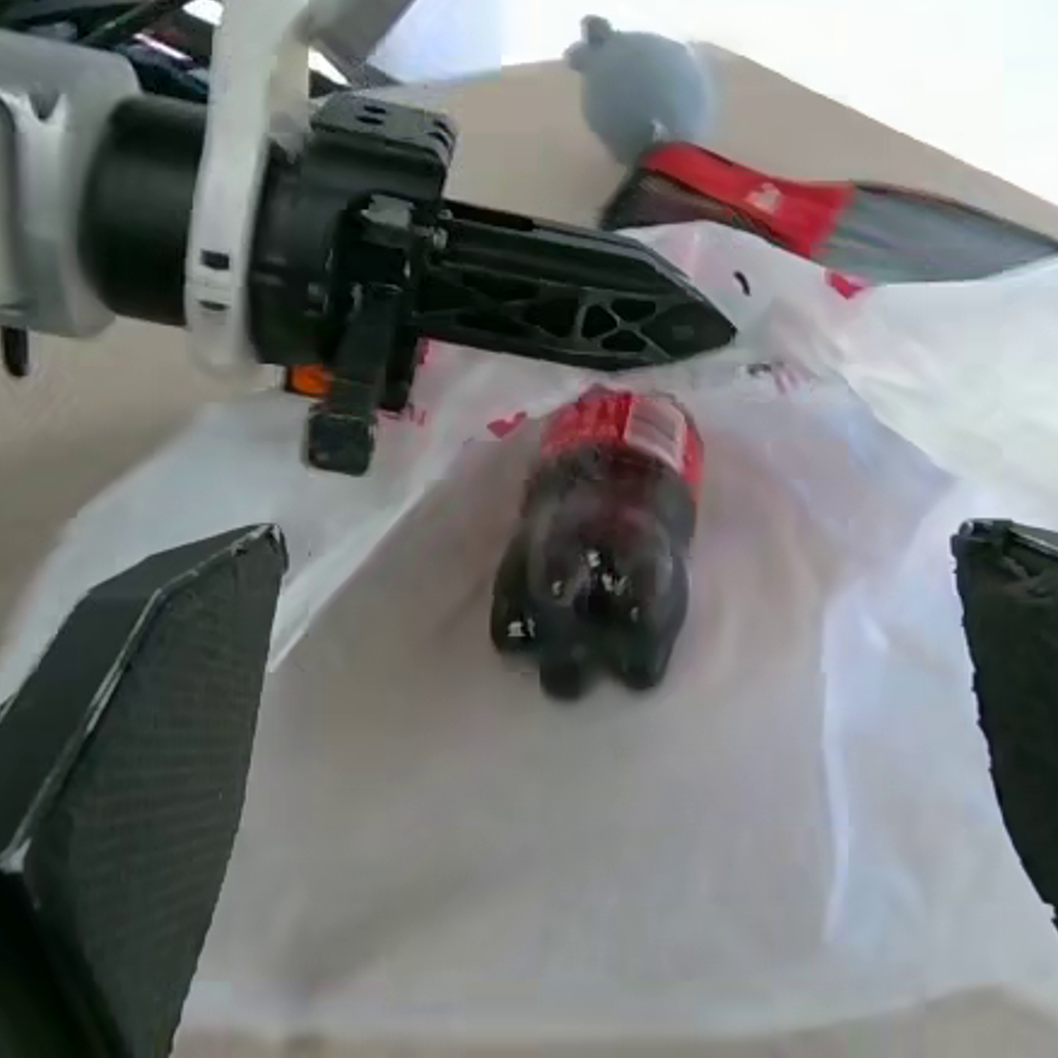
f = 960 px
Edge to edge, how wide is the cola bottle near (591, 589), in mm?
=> 51 millimeters.
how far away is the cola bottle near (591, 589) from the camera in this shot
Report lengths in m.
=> 0.265 meters.
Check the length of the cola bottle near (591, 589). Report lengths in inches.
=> 3.8 inches.
